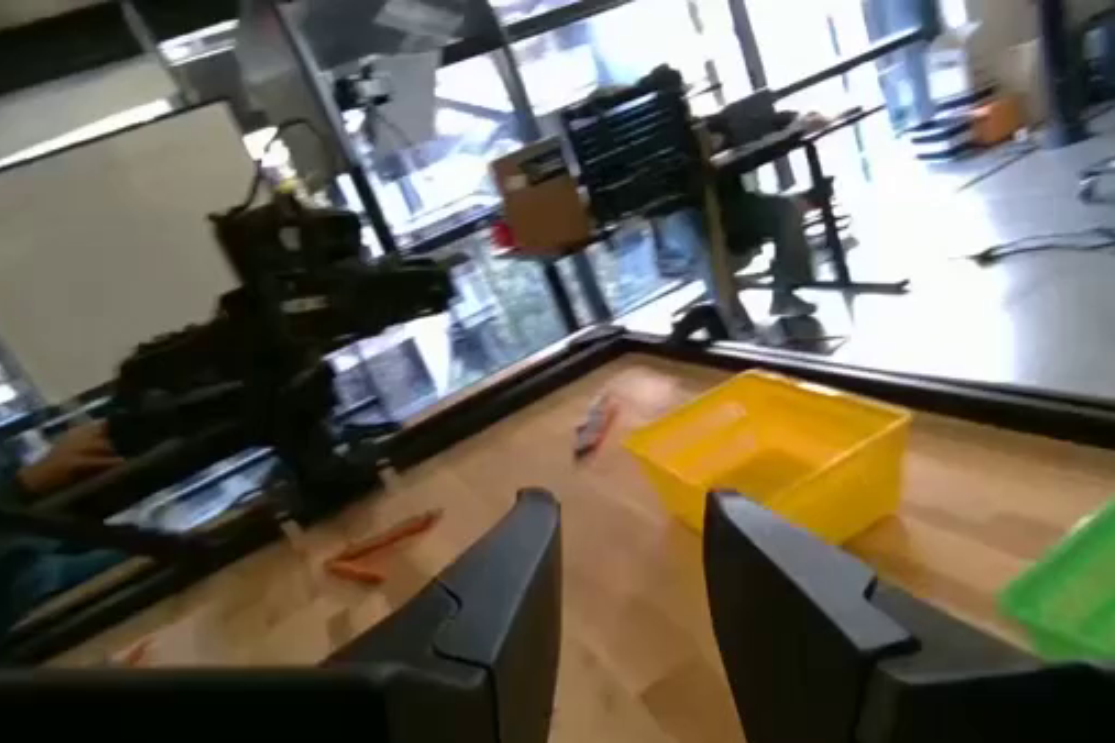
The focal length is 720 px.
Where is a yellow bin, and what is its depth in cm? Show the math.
Pixel: (777, 438)
Edge pixels: (625, 443), (899, 465)
Size in pixels = √((899 - 625)² + (465 - 443)²) = 275 px
Actual size ≈ 17.1 cm
Distance = focal length · actual size / size in pixels = 720 · 17.1 / 275 = 44.8 cm
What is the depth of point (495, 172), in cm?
238.3
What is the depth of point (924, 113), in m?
4.764
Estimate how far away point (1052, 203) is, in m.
3.342
